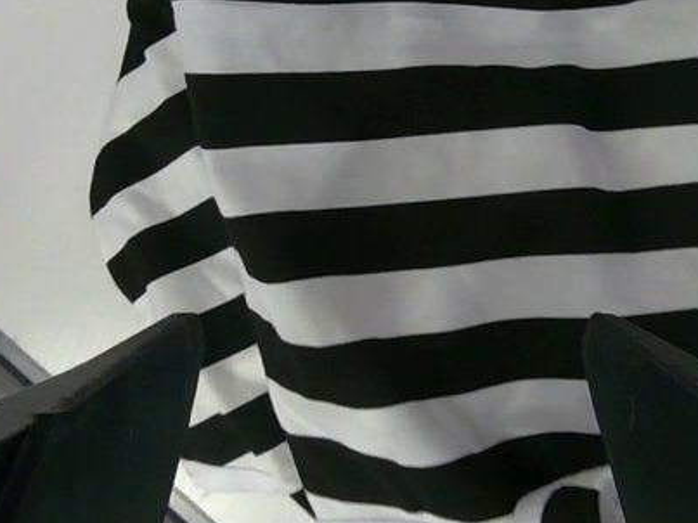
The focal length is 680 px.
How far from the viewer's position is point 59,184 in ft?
1.006

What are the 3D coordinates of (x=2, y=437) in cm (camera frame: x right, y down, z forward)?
(-4.2, 2.1, 8.6)

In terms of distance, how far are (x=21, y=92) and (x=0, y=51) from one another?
2.2 centimetres

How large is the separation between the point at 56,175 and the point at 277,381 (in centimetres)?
16.1

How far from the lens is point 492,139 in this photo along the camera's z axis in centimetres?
19.6

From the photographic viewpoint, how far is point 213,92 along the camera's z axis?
0.592 feet

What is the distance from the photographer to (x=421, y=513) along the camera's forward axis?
0.658 feet

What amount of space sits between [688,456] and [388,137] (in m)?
0.121

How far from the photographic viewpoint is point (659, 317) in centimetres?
20.1

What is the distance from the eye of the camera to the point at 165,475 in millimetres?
133

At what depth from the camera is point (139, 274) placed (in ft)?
0.911

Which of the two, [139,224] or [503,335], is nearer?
[503,335]

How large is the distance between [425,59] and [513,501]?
0.418 feet

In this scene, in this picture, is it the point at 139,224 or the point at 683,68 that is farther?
the point at 139,224

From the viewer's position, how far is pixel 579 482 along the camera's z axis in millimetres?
170

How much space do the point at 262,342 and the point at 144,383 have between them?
0.285 feet

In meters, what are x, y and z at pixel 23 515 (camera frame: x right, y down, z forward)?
(-0.039, 0.030, 0.084)

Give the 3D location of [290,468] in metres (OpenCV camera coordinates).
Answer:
(-0.022, 0.079, 0.264)

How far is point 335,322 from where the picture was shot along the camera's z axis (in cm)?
19.0

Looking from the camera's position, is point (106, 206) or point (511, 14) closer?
point (511, 14)

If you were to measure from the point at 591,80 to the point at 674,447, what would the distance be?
0.133 metres
